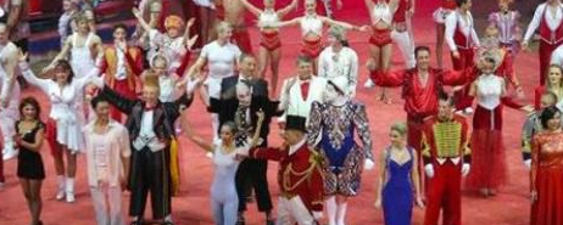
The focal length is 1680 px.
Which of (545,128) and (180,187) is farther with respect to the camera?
(180,187)

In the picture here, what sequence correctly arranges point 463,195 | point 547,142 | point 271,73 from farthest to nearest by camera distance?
1. point 271,73
2. point 463,195
3. point 547,142

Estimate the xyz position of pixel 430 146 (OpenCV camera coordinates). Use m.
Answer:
(1.23, 0.28, 13.89)

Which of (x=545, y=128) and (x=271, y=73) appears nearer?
(x=545, y=128)

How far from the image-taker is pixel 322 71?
15842 millimetres

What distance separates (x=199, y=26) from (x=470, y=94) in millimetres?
6858

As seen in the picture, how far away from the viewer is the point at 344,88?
1471 centimetres

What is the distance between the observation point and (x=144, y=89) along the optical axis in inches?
549

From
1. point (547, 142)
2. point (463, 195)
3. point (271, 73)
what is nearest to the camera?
point (547, 142)

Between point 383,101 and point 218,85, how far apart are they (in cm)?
384

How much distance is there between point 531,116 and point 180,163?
428cm

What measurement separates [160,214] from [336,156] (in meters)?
1.76

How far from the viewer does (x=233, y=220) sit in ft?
43.9

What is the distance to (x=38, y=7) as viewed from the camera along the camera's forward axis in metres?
25.2

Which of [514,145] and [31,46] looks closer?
[514,145]

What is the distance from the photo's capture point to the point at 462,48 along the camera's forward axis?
18.5m

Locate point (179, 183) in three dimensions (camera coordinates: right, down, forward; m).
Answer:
(-0.96, 0.67, 15.96)

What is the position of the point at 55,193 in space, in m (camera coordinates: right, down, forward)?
(-2.13, 0.77, 15.97)

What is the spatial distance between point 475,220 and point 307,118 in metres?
1.89

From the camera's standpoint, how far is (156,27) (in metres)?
17.7

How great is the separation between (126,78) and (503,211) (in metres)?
4.13

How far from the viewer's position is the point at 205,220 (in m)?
15.0

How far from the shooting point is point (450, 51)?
20.2m
